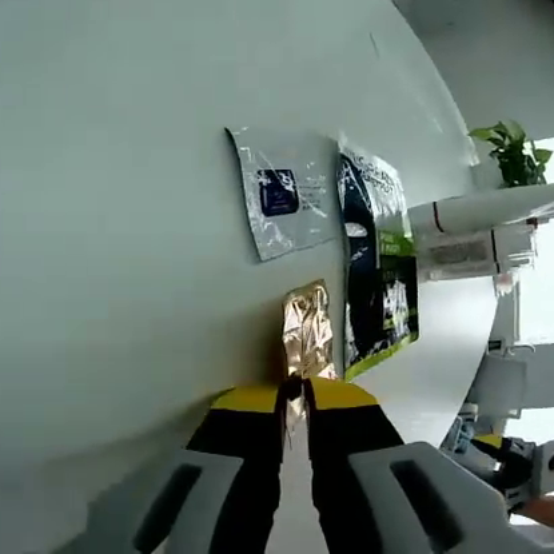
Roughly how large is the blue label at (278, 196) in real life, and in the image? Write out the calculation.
Physical span ~ 2.3 cm
Edges: (275, 170), (281, 215)
Span in pixels = sqrt((281 - 275)**2 + (215 - 170)**2) = 45 px
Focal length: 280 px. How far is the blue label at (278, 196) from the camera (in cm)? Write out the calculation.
Depth = focal length * physical span / span in pixels = 280 * 2.3 / 45 = 14.3 cm
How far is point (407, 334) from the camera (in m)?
0.22
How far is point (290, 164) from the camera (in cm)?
14.6
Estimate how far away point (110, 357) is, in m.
0.07
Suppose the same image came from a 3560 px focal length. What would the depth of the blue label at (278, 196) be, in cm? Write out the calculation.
Depth = focal length * physical span / span in pixels = 3560 * 2.3 / 45 = 182.0 cm
